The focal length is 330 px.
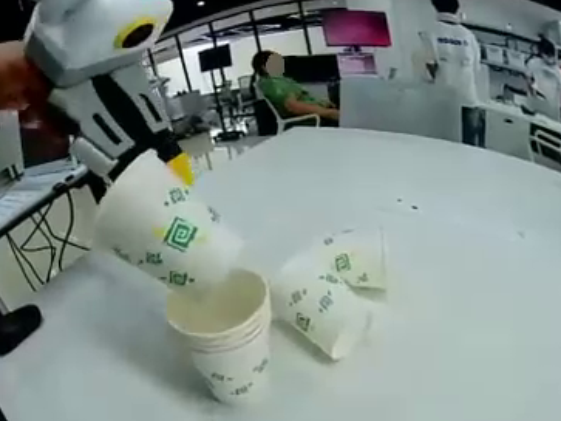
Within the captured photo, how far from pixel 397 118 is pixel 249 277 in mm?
993

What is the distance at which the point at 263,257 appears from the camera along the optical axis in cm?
43.7

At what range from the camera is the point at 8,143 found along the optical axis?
4.075 metres

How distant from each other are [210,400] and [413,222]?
40.0cm

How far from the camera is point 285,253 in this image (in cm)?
44.0

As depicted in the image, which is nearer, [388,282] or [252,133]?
[388,282]

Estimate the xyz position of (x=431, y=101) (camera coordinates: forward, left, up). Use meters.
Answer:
(0.979, -0.517, 0.393)

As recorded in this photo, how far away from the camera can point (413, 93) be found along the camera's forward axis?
1.006 meters

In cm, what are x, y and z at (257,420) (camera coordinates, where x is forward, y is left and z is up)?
(22.0, 1.3, -16.5)

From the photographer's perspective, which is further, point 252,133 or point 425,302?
point 252,133

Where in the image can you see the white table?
[495, 364]

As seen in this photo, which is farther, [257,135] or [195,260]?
[257,135]

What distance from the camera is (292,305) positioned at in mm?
279

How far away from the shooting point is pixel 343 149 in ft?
2.898

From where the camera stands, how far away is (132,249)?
0.171 metres

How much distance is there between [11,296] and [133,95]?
1.935 m

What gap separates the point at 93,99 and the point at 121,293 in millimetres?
303

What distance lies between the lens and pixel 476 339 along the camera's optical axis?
0.891 ft
